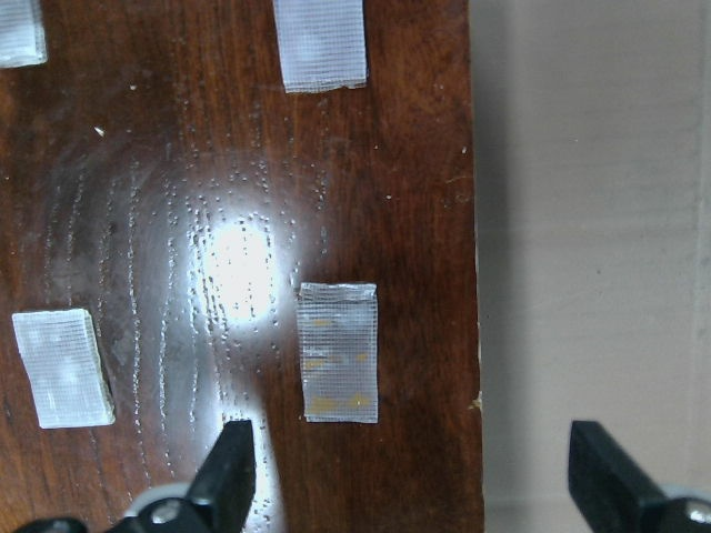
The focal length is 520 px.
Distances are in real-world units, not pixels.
Say how far the spot at pixel x=297, y=143 is from the spot at pixel x=601, y=161.
Roughly 27.5 centimetres in a straight line.

Say how far the spot at pixel x=509, y=363 is from the spot at pixel x=418, y=215.
Roughly 26.0 centimetres in a straight line.

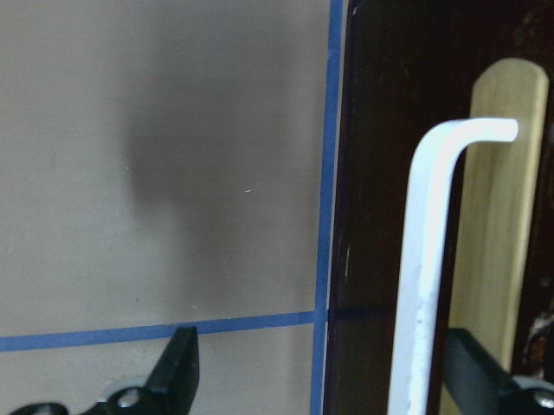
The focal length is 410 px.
Say how far the spot at pixel x=411, y=123 is from the spot at pixel x=232, y=159.
Roughly 12.4 centimetres in a straight line.

Say how far the spot at pixel x=148, y=115 is from the spot at pixel x=106, y=392.
Roughly 19.6 centimetres in a straight line.

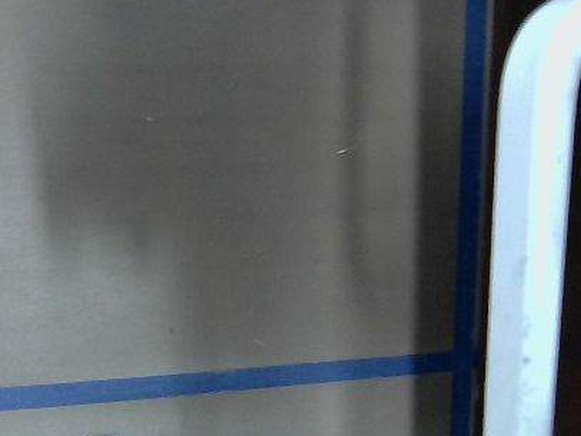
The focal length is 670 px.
Say how far the spot at pixel x=157, y=240 is from the spot at pixel x=491, y=82.
Roughly 15.9 centimetres in a straight line.

Say how far the spot at pixel x=418, y=432 is from the spot at pixel x=461, y=268.
Roughly 8.4 centimetres in a straight line.

